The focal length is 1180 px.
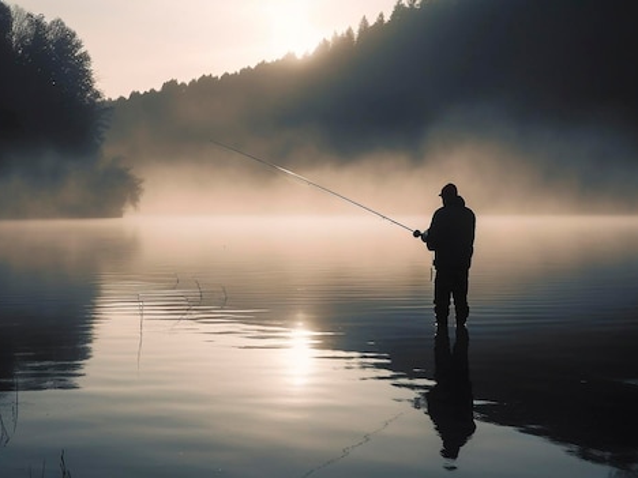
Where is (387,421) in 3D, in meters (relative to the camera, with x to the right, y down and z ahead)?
(0.69, 1.84, 11.91)

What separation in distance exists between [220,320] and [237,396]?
8878mm

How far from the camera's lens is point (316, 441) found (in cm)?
1096

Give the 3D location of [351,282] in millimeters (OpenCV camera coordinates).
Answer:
(916, 1250, 33742)

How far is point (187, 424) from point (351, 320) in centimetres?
1103

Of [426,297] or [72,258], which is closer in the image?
[426,297]

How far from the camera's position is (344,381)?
14599 mm

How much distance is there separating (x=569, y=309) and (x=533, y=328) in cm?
421

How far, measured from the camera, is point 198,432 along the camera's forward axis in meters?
11.4

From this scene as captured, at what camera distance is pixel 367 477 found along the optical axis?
962 cm

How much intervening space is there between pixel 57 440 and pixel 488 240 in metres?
63.0

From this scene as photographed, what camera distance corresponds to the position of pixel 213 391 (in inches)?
543

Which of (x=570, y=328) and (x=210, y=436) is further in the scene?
(x=570, y=328)

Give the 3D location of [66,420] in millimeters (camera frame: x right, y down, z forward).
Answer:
(-2592, 1859, 11977)

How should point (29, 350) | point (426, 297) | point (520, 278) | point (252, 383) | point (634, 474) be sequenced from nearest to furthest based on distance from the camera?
point (634, 474) → point (252, 383) → point (29, 350) → point (426, 297) → point (520, 278)

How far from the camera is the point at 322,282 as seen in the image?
110 ft

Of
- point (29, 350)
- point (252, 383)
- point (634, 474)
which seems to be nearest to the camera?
point (634, 474)

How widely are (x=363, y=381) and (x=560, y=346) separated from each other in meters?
4.90

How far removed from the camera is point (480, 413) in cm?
1238

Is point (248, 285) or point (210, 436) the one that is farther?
point (248, 285)

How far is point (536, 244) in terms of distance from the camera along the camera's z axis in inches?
2605

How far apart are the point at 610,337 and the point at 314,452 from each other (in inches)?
410

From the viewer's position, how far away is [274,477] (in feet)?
31.5
